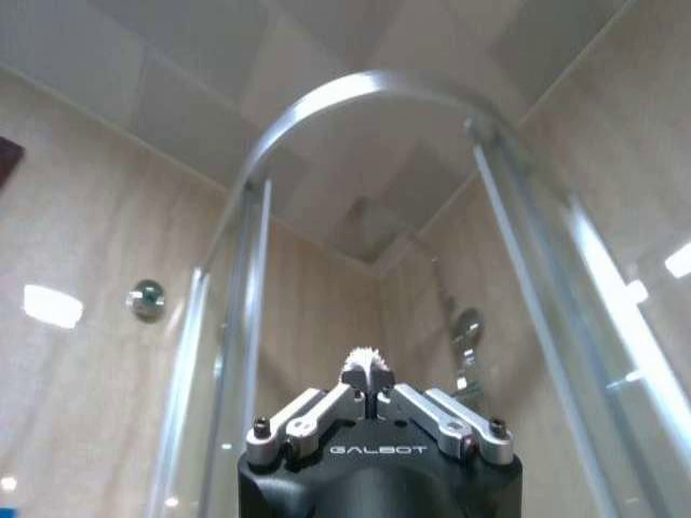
the curved shower rail at (357,91) depth (from camera) (feet):
2.9
the spot at (204,248) vs the spot at (201,377) farther:
spot at (204,248)
distance from the spot at (204,248) to the curved shower rail at (357,91) (feet):
2.4
the spot at (551,94) depth (from camera) (feet):
4.0
distance the spot at (201,377) to the spot at (113,161) (feet):
2.2
closer: the spot at (107,425) or the spot at (306,350):
spot at (107,425)
the spot at (251,144) distance from lens (feet):
4.4
the spot at (113,161) distance from viewpoint (feet):
4.0
